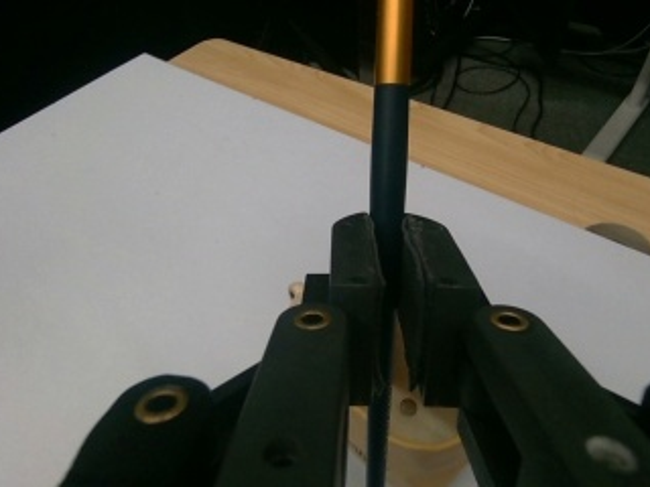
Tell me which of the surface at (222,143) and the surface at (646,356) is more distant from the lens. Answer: surface at (222,143)
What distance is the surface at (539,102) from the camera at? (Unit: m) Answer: 1.506
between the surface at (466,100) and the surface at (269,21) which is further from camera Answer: surface at (466,100)
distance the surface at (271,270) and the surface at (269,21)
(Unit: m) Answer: 1.219
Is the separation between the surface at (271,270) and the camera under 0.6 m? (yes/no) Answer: Yes.
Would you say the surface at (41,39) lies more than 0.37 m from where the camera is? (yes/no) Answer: Yes.
